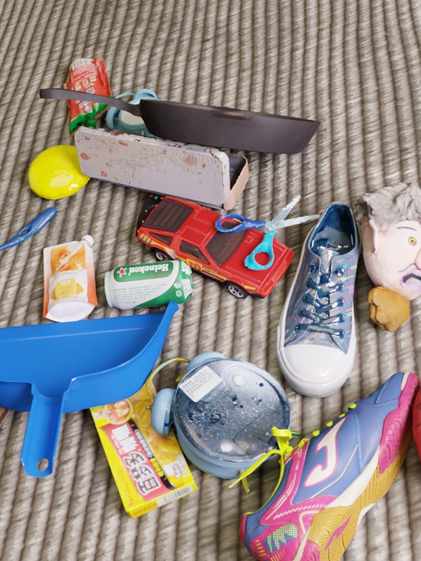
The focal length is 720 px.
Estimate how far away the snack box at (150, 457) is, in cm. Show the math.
Opposite edges: (117, 401), (164, 504)
Actual size across the line of sight: about 12.1 cm
Size in pixels = sqrt((164 - 117)^2 + (504 - 401)^2) = 113 px
Depth = focal length * actual size / size in pixels = 720 * 12.1 / 113 = 77.1 cm
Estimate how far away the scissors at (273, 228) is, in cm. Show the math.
Opposite edges: (257, 270), (316, 214)
Actual size across the line of sight: about 9.7 cm
Size in pixels = sqrt((316 - 257)^2 + (270 - 214)^2) = 81 px
Depth = focal length * actual size / size in pixels = 720 * 9.7 / 81 = 86.2 cm
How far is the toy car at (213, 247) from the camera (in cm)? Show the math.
Opposite edges: (143, 204), (279, 280)
Actual size across the line of sight: about 19.1 cm
Size in pixels = sqrt((279 - 143)^2 + (280 - 204)^2) = 156 px
Depth = focal length * actual size / size in pixels = 720 * 19.1 / 156 = 88.2 cm
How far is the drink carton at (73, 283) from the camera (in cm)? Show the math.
Opposite edges: (71, 241), (71, 321)
Actual size across the line of sight: about 10.2 cm
Size in pixels = 321 - 241 = 80 px
Depth = focal length * actual size / size in pixels = 720 * 10.2 / 80 = 91.8 cm
